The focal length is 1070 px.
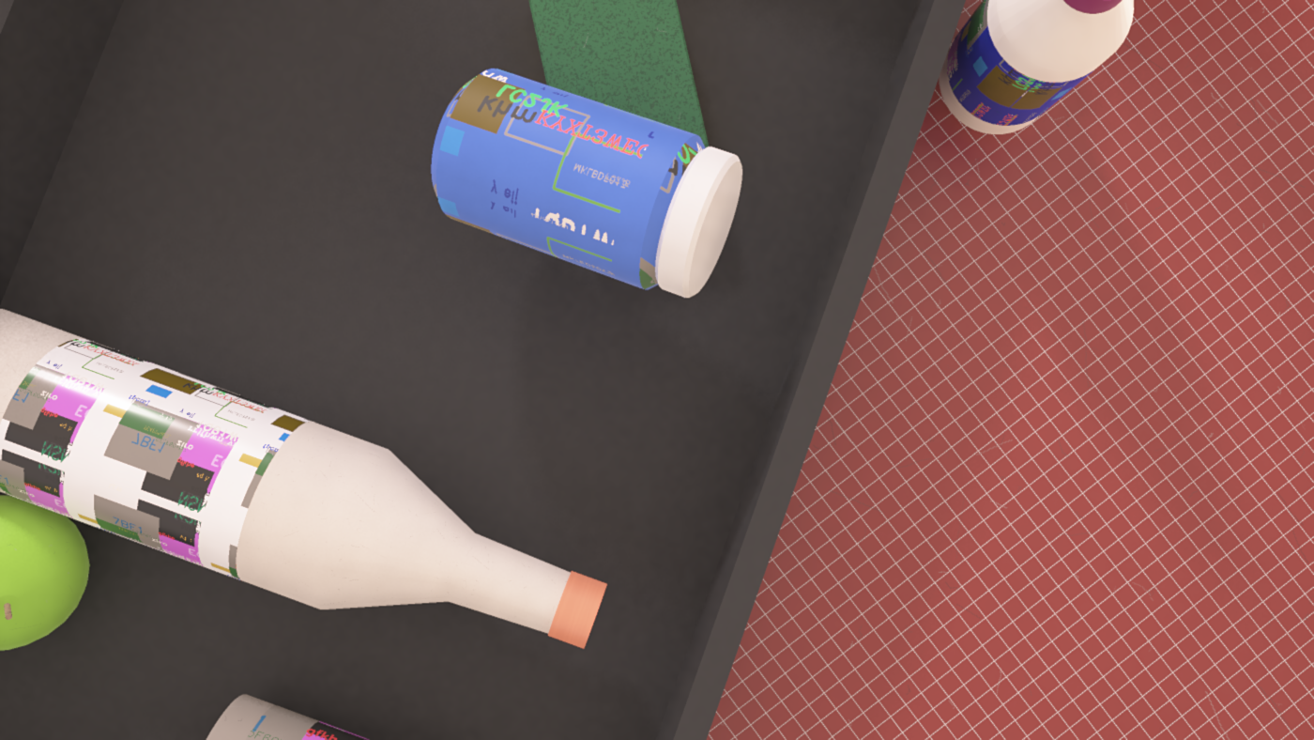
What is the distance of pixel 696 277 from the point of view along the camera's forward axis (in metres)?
0.447

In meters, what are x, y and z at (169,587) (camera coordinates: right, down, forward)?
(-0.236, 0.105, 0.519)

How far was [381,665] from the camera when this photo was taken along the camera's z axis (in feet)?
1.694

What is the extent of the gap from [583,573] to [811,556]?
0.111 m

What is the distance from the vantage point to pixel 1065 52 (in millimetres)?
439

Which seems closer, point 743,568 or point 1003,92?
point 743,568

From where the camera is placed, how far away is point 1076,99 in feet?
1.769

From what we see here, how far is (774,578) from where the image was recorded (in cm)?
52.3

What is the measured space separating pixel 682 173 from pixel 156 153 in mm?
281

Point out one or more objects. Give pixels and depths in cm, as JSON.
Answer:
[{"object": "jar", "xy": [585, 182], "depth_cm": 42.6}]

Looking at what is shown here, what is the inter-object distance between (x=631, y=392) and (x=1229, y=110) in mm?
332

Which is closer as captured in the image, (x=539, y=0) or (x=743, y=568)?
(x=743, y=568)

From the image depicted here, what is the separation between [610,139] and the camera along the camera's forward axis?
0.429m

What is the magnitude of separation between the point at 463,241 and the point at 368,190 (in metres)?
0.054

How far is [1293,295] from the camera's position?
53.3cm

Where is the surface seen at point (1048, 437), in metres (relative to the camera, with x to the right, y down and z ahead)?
(0.193, 0.033, 0.528)

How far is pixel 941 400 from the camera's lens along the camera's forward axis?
52.9cm

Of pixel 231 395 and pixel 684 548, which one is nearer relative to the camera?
pixel 231 395
